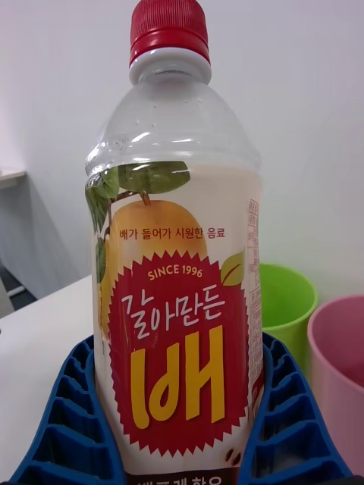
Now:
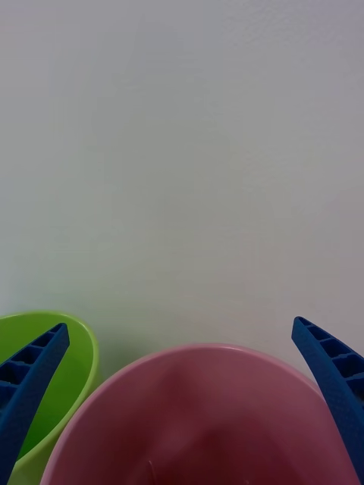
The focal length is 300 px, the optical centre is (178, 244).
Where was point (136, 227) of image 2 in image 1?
[338, 221]
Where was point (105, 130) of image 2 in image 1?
[329, 158]
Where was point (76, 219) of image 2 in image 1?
[293, 211]
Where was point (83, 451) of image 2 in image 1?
[315, 334]
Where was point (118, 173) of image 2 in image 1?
[333, 185]
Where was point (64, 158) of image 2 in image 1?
[295, 172]
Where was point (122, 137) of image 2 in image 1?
[341, 163]
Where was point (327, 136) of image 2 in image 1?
out of view
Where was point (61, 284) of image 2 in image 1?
[268, 253]
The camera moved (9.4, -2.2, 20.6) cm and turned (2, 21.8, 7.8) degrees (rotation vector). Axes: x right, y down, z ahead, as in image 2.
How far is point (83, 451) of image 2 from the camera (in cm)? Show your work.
Same point in image 1: (315, 334)
Lens distortion: too large to triangulate
Estimated depth ≈ 18.1 cm
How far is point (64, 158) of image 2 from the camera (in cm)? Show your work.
Same point in image 1: (295, 172)
Lens distortion: small
Corrected for the turn = (295, 172) rotated by (-2, -21.8, -7.8) degrees = (166, 181)
Parallax in x = 166 - 64 = 102 px
Pixels from centre = 166 - 178 = -12 px
Depth = (focal length * move right - pixels from centre * move ahead) / parallax = (300 * 9.4 - (-12) * 20.6) / 102 = (2820 - (-247.2)) / 102 = 3067.2 / 102 = 30.1 cm
